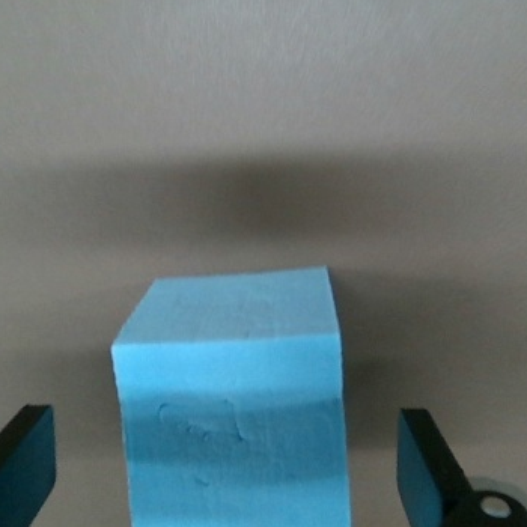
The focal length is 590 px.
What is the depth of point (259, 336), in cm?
14.6
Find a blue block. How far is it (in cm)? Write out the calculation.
Pixel: (234, 435)
Edges: (121, 418), (344, 400)
Apparent size = √((344 − 121)² + (418 − 400)²) = 224 px
Physical size ≈ 5.7 cm
Depth = focal length × physical size ÷ apparent size = 590 × 5.7 ÷ 224 = 15.0 cm
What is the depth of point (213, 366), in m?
0.15
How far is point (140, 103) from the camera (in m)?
0.20
